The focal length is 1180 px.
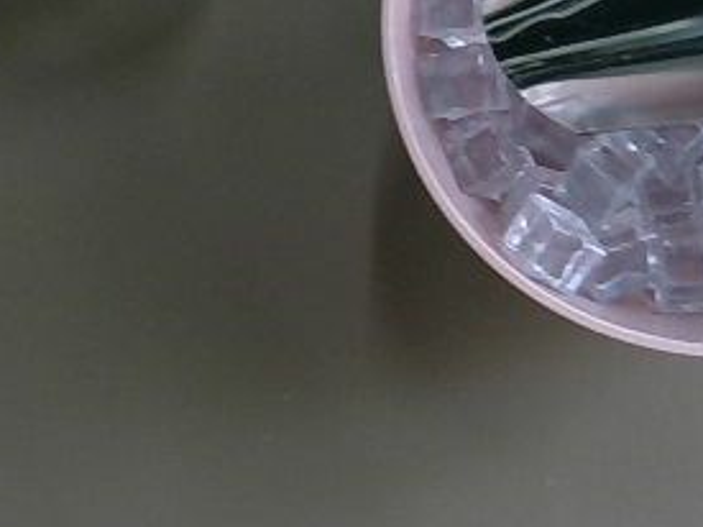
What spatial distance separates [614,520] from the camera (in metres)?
0.433

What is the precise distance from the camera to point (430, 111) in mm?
393

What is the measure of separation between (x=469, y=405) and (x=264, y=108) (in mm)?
139

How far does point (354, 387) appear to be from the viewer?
0.447m

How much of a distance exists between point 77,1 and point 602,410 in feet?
0.852

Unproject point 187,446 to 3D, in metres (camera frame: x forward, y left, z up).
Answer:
(0.450, 0.062, -0.070)

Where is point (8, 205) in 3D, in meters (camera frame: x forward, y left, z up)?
(0.467, 0.135, 0.023)

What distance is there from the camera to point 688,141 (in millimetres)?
385

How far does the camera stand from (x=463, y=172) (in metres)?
0.396

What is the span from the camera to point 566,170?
0.390m

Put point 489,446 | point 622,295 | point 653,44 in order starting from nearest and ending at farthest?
1. point 653,44
2. point 622,295
3. point 489,446

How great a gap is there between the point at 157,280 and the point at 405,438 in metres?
0.113

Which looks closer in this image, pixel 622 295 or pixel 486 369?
pixel 622 295

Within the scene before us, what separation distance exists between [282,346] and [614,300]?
13.0 centimetres

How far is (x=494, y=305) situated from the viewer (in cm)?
44.5

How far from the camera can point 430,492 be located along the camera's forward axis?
44.0 cm

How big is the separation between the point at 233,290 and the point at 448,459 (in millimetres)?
104

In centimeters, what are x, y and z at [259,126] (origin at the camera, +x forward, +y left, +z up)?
(46.1, 3.6, 5.3)

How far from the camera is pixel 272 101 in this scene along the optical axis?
0.461 metres

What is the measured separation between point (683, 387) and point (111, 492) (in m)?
0.219

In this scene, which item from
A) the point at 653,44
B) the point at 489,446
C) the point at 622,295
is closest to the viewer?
the point at 653,44

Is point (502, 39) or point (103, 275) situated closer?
point (502, 39)
